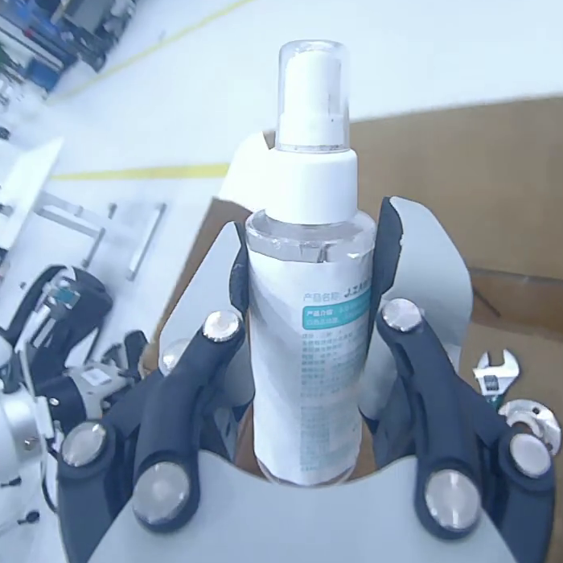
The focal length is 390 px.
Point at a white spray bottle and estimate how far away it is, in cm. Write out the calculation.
Pixel: (310, 242)
Edge pixels: (249, 263), (371, 263)
Apparent span = 371 - 249 = 122 px
Actual span ~ 3.4 cm
Depth = focal length * actual span / apparent span = 390 * 3.4 / 122 = 10.9 cm
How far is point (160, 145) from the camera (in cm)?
264.7
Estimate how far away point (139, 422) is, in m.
0.074
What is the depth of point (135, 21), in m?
4.370
